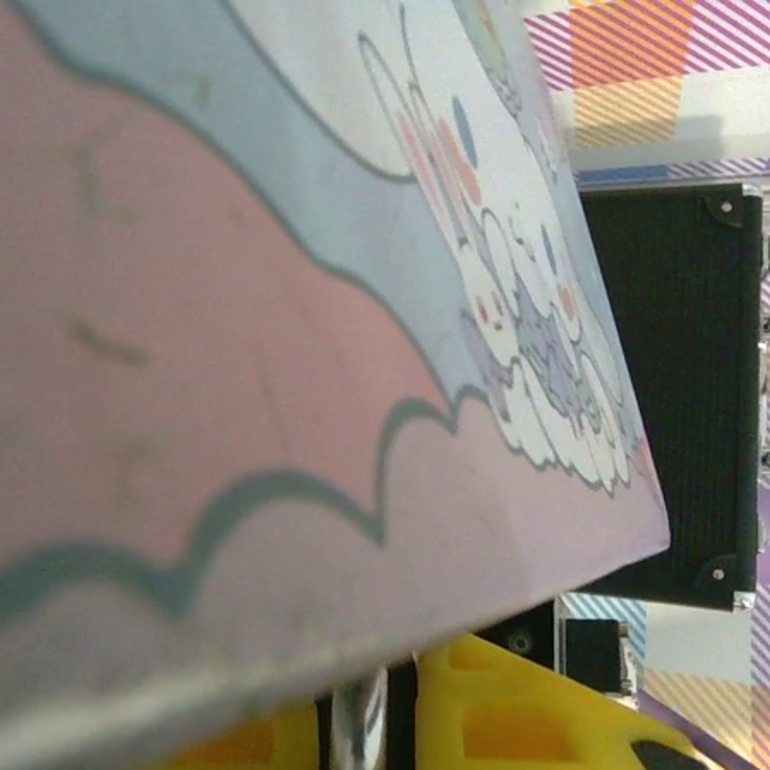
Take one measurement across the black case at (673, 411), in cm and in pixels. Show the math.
Physical size ~ 29.4 cm
Edges: (673, 188), (674, 603)
Size in pixels = sqrt((674 - 673)**2 + (603 - 188)**2) = 415 px
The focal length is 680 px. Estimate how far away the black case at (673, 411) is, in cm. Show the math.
Distance from the camera = focal length * physical size / size in pixels = 680 * 29.4 / 415 = 48.2 cm
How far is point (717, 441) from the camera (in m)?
0.448
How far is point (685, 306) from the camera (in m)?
0.469
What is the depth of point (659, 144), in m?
0.642
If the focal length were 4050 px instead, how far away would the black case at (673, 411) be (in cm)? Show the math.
Distance from the camera = focal length * physical size / size in pixels = 4050 * 29.4 / 415 = 286.9 cm
